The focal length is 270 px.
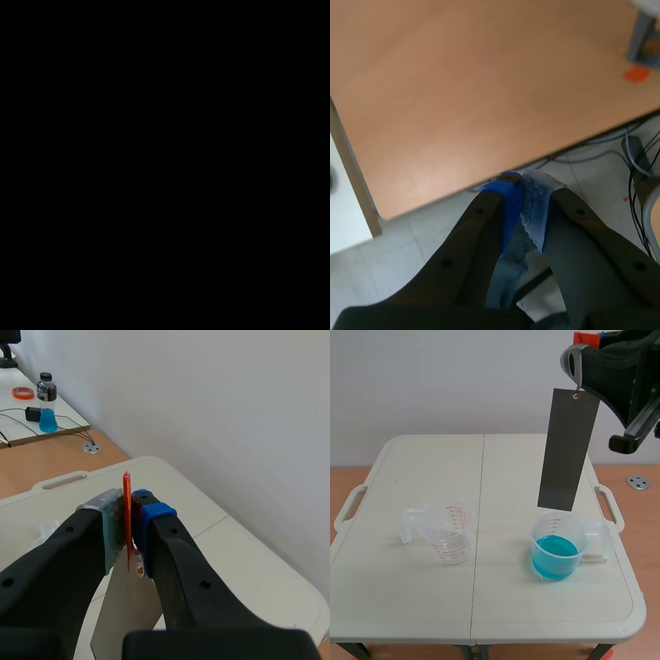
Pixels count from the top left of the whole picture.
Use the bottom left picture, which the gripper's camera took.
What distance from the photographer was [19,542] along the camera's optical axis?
45.5 cm

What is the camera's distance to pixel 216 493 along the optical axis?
0.83 meters

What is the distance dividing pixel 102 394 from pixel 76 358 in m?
0.21

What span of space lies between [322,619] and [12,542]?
22.65 inches

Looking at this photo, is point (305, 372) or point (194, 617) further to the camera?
point (305, 372)

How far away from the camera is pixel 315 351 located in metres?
0.53

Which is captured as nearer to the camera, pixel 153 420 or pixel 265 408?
pixel 265 408

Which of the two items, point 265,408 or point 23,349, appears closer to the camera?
point 265,408

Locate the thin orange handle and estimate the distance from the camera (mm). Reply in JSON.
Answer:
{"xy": [126, 510], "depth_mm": 120}

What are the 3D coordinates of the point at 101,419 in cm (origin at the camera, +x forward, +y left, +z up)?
(112.7, 27.0, 31.9)

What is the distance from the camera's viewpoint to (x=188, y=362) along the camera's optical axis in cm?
73.8

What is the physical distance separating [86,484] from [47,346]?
1.00 metres

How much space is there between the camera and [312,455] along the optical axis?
0.60m

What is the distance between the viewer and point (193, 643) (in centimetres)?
4.3

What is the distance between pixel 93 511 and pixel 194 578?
0.05m

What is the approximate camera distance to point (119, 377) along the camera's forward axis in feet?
3.13

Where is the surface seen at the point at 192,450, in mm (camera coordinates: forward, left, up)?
(839, -83, 138)

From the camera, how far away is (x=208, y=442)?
785 mm
